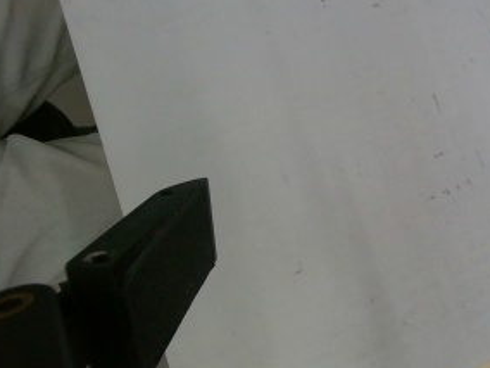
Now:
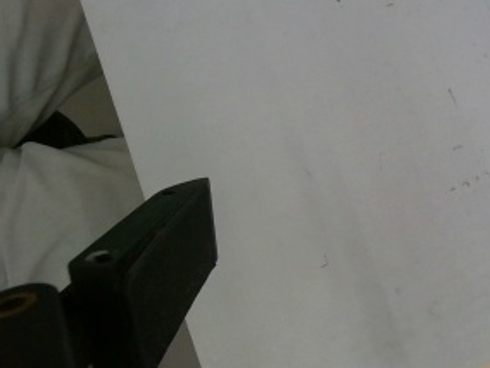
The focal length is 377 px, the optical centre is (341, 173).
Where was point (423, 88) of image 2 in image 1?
[407, 93]
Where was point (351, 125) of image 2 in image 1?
[330, 129]
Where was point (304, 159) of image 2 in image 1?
[281, 163]
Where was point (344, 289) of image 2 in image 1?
[317, 297]
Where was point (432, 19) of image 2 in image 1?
[418, 21]
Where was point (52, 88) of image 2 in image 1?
[40, 80]
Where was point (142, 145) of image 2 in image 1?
[117, 145]
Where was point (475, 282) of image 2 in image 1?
[452, 293]
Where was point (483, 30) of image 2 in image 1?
[472, 33]
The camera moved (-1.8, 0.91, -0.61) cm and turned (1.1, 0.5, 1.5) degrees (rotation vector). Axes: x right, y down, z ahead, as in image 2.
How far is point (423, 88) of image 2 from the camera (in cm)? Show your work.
Match in image 1: (407, 93)
Lens distortion: small
Without the rotation = (407, 93) rotated by (-1.1, -0.5, -1.5) degrees = (401, 99)
Parallax in x = 401 - 423 = -22 px
Pixels from centre = 401 - 341 = 60 px
Depth = (focal length · move right - pixels from centre · move ahead) / parallax = (377 · (-1.8) - 60 · (-0.61)) / (-22) = (-678.6 - (-36.6)) / (-22) = -642 / (-22) = 29.2 cm
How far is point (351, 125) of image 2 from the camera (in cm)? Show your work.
Match in image 1: (330, 129)
Lens distortion: small
Without the rotation = (330, 129) rotated by (-1.1, -0.5, -1.5) degrees = (326, 137)
Parallax in x = 326 - 351 = -25 px
Pixels from centre = 326 - 341 = -15 px
Depth = (focal length · move right - pixels from centre · move ahead) / parallax = (377 · (-1.8) - (-15) · (-0.61)) / (-25) = (-678.6 - 9.15) / (-25) = -687.75 / (-25) = 27.5 cm
